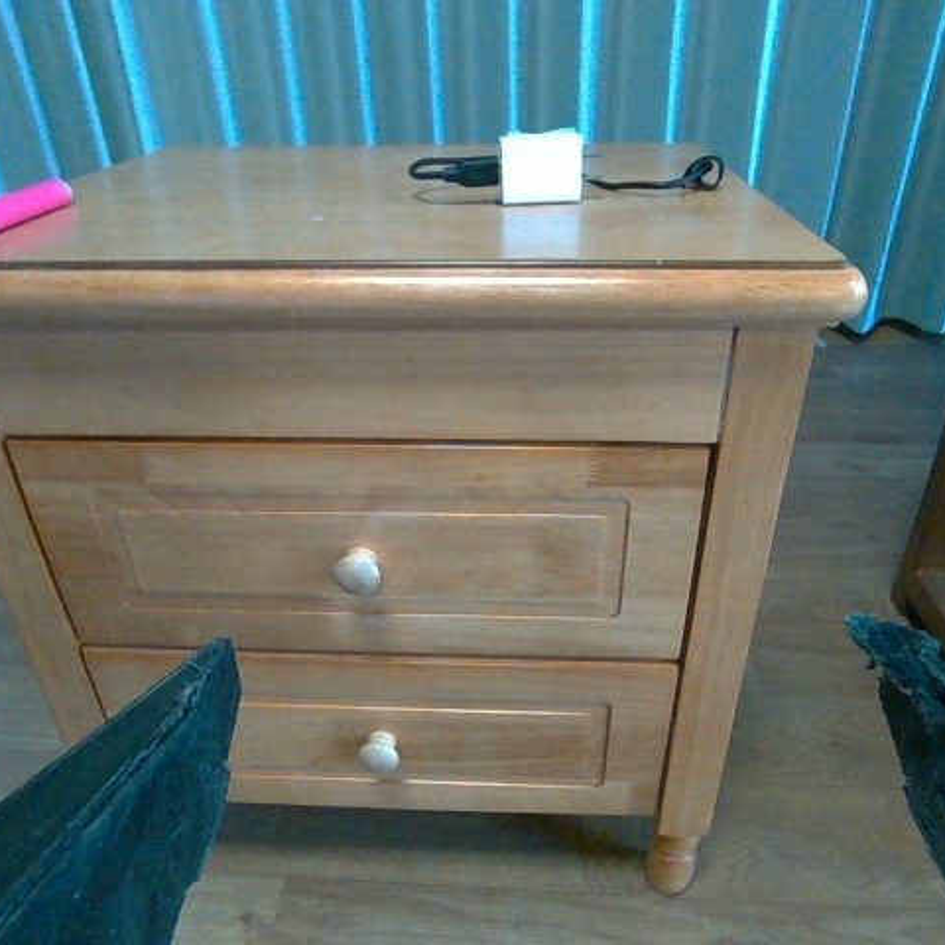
Is the gripper more to the left than the round pale knob at <359, 571> is? Answer in JSON. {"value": false}
how far forward must the claw go to be level with the round pale knob at <359, 571>
I need it in inches. Answer in JSON. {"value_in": 10.5}
